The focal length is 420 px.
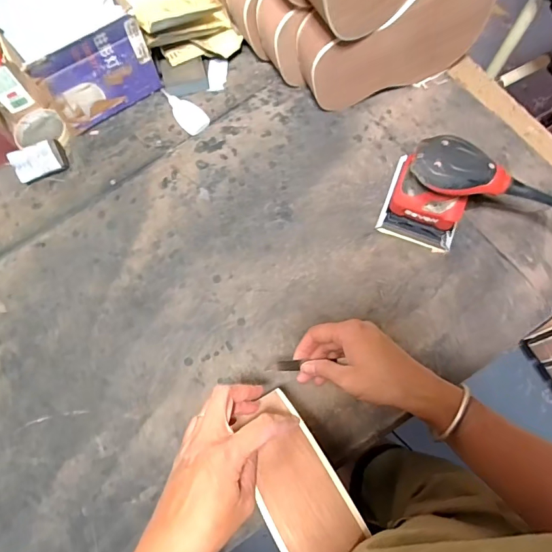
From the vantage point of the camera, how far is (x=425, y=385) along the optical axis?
0.385 m

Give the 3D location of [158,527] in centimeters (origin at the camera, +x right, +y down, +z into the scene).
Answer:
(-9.3, 20.0, 32.8)

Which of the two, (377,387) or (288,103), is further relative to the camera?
(288,103)

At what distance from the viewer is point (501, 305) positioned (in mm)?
580

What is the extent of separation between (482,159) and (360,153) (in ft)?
0.646

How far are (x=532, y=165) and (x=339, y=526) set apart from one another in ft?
1.950

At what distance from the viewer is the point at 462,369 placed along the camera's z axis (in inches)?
22.13

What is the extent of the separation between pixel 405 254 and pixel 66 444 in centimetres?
53.8

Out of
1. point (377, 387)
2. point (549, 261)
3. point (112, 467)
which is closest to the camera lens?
point (377, 387)

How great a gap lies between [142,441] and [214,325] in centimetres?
17.9

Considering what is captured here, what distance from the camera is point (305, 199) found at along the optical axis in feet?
2.108

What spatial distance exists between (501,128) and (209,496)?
25.86 inches

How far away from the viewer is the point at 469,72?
697mm

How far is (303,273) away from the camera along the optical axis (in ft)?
2.007

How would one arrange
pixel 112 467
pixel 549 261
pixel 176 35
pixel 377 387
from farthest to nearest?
pixel 176 35 > pixel 549 261 > pixel 112 467 > pixel 377 387

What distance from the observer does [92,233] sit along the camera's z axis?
633 mm

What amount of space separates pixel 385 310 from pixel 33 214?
554mm

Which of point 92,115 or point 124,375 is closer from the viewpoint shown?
point 124,375

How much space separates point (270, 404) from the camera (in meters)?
0.445

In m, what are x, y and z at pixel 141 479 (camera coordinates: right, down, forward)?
(-0.171, 0.259, 0.528)

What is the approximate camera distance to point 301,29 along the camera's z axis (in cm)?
57.4

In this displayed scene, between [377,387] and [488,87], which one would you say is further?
[488,87]

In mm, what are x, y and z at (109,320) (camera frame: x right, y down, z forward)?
(-238, 65, 596)
